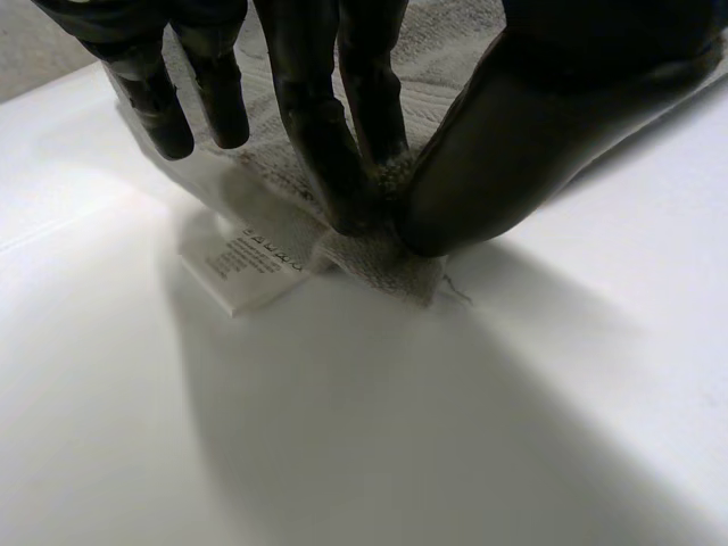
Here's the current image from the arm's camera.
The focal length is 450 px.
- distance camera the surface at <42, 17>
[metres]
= 0.578
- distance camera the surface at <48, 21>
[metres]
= 0.583
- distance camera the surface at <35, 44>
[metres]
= 0.588
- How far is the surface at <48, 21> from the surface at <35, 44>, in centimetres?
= 3.5
